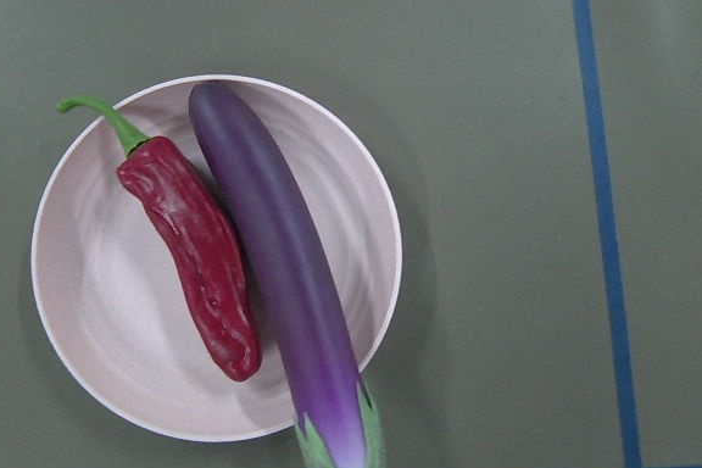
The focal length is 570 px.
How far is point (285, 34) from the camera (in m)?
0.35
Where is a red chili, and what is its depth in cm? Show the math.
Position in the image: (185, 213)
Edge pixels: (106, 104), (260, 353)
Span in the image = √((260 − 106)² + (353 − 104)²) = 293 px
True span ≈ 15.6 cm
Distance from the camera = focal length × true span ÷ span in the image = 570 × 15.6 ÷ 293 = 30.3 cm
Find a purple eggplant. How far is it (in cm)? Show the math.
Position in the image: (336, 414)
Edge pixels: (264, 302), (332, 279)
Span in the image = √((332 − 264)² + (302 − 279)²) = 72 px
True span ≈ 3.6 cm
Distance from the camera = focal length × true span ÷ span in the image = 570 × 3.6 ÷ 72 = 28.5 cm
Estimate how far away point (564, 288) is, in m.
0.33
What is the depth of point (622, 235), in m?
0.34
